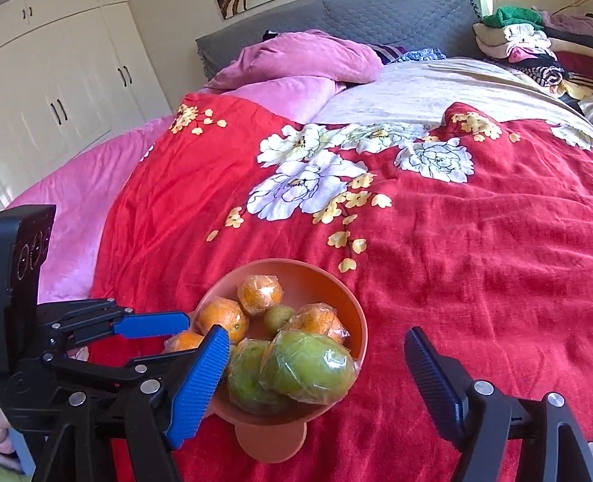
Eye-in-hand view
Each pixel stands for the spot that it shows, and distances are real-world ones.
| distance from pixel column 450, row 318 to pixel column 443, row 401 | 4 inches |
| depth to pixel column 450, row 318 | 6 inches |
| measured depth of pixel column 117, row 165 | 16 inches |
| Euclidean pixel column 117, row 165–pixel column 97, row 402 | 19 inches |
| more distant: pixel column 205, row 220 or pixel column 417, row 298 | pixel column 205, row 220 |
